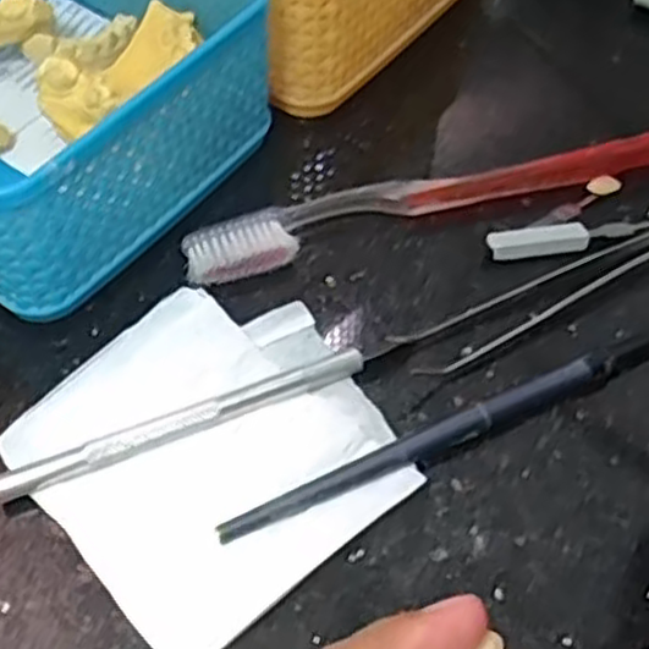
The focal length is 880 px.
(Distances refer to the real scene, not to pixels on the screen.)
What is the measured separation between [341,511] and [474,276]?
0.10 meters

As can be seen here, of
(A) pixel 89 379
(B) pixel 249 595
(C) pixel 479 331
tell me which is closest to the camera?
(B) pixel 249 595

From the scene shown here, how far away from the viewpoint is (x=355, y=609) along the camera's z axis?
23.9cm

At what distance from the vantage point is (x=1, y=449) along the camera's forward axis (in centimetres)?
25.5

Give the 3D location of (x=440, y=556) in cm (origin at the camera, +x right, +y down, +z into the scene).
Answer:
(3.1, 6.3, 24.8)

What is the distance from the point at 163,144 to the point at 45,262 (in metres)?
0.05

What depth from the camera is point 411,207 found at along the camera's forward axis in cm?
31.6

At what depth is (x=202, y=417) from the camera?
261 mm

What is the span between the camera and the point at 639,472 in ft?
0.87

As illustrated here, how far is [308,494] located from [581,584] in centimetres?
7.6

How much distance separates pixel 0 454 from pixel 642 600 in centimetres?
18.2

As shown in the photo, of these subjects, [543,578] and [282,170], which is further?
[282,170]

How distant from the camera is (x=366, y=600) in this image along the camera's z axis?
0.791 ft

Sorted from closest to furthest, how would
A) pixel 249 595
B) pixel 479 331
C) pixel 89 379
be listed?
pixel 249 595 < pixel 89 379 < pixel 479 331

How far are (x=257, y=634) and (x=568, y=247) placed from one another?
0.540ft

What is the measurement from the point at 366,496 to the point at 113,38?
203 mm

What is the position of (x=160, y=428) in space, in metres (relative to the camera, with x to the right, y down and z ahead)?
(-0.049, 0.031, 0.258)

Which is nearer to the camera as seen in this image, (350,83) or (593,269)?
(593,269)

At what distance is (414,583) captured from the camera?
245mm

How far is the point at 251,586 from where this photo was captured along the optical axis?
237 mm

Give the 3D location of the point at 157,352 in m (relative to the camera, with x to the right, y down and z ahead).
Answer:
(-0.052, 0.009, 0.268)

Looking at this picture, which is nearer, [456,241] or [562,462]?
[562,462]

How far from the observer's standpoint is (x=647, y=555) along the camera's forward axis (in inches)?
9.87
